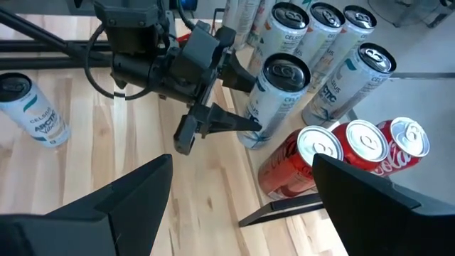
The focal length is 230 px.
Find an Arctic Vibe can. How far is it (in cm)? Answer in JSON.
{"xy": [279, 91], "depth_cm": 24.8}
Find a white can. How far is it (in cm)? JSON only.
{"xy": [359, 25], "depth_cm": 33.4}
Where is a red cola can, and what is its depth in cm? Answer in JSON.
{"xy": [285, 176], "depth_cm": 27.3}
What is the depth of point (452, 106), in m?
2.111
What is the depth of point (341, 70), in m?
0.322
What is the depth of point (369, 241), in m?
0.072
